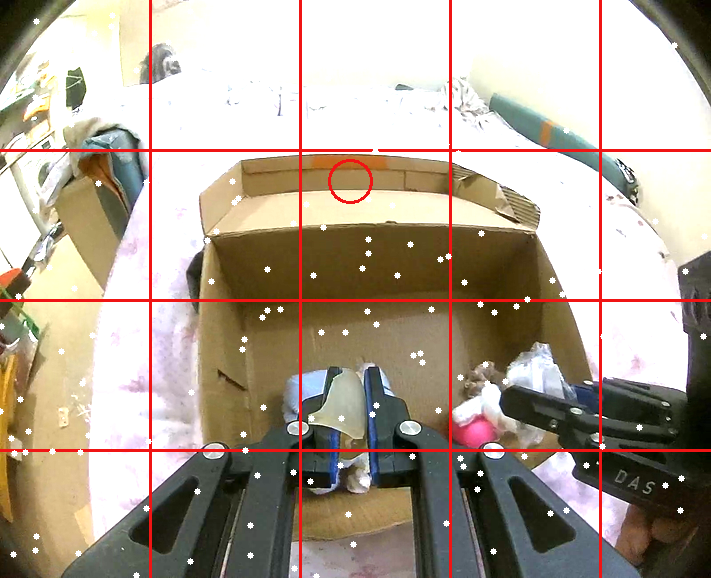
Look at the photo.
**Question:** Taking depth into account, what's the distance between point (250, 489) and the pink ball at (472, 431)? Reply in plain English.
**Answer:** Approximately 0.193m.

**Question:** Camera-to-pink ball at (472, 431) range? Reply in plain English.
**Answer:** It's roughly 0.188m from the lens.

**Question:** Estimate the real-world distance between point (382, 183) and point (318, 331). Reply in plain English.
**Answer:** About 0.213m.

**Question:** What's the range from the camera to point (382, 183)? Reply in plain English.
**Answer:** Roughly 0.333m from the viewpoint.

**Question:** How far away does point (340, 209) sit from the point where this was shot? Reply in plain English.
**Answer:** 0.213m.

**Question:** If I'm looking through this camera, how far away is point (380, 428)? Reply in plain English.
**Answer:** I'd estimate 0.079m.

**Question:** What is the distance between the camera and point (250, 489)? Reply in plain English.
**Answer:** Its depth is about 0.050m.

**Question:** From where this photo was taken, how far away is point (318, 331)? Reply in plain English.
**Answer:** Point (318, 331) sits about 0.248m away.

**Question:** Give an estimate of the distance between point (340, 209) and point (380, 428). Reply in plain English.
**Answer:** approx 0.177m

